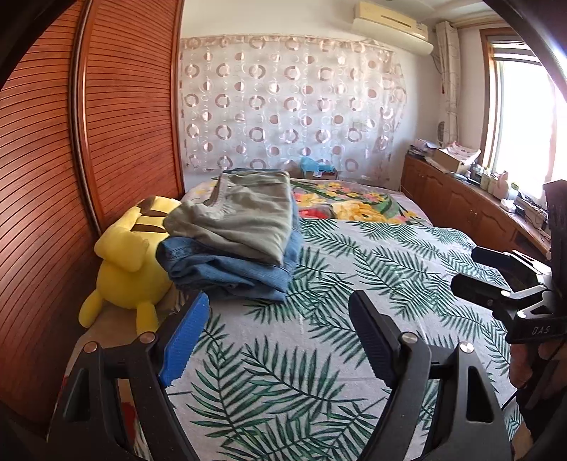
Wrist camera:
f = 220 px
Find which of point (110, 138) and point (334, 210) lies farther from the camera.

Point (334, 210).

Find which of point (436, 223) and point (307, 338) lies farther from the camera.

Point (436, 223).

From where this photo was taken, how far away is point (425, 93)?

155 cm.

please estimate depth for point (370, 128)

184 cm.

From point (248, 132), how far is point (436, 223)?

192 cm.

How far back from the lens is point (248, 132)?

192 cm.

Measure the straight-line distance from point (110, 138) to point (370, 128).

212 cm.

